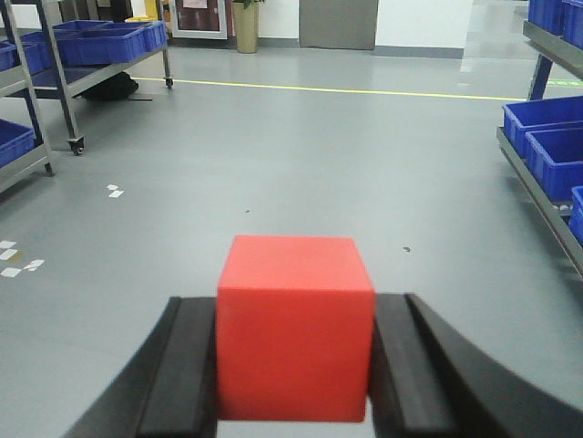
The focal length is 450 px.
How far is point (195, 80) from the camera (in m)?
4.02
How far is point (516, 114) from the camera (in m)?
2.20
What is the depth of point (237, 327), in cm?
9.7
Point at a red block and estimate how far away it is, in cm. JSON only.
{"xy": [296, 298], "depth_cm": 9.4}
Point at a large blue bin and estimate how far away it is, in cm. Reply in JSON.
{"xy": [545, 164], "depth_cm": 171.4}
